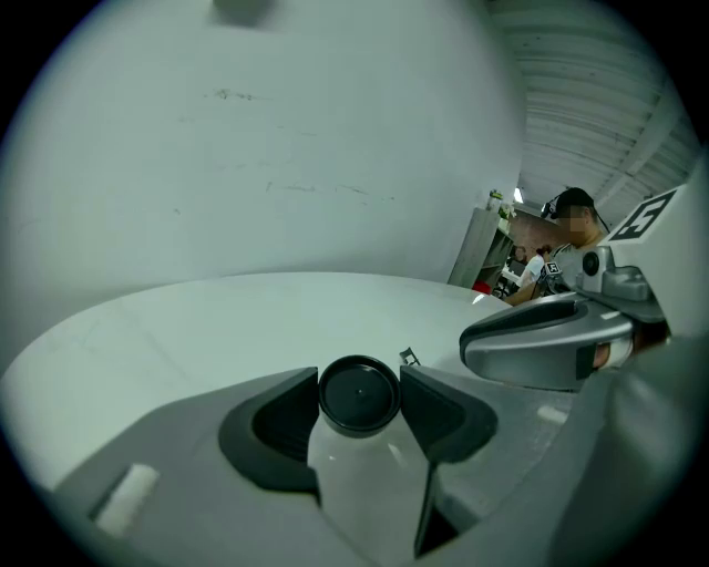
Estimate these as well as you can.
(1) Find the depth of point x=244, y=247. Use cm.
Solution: 26.0 cm
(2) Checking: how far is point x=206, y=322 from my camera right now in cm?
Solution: 17.1 cm
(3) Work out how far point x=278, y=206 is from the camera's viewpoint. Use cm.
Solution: 26.2 cm
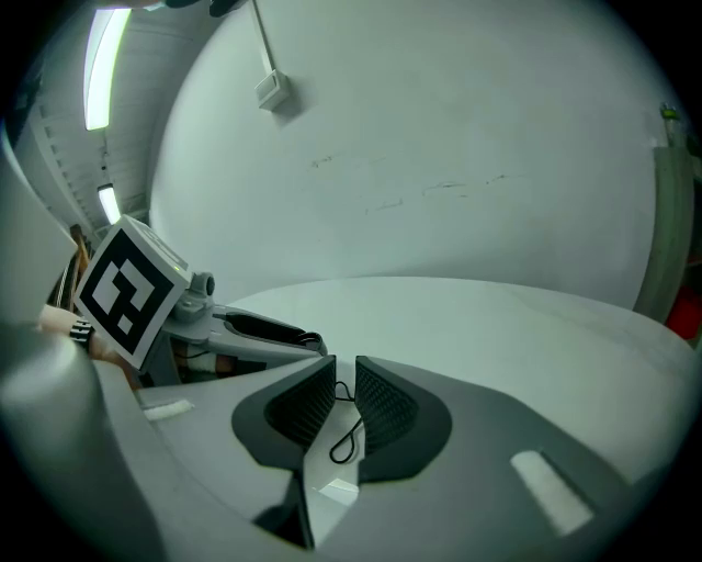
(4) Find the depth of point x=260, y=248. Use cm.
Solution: 57.1 cm
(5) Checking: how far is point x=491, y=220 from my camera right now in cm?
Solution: 26.2 cm
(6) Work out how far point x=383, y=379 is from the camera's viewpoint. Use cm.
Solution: 7.7 cm
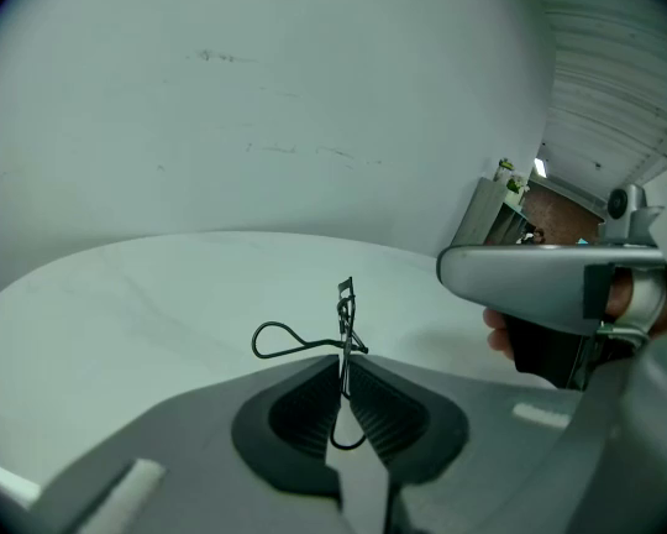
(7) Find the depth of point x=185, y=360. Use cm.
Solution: 14.1 cm
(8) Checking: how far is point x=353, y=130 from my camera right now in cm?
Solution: 33.4 cm
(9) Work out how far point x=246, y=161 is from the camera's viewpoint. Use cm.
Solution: 28.7 cm
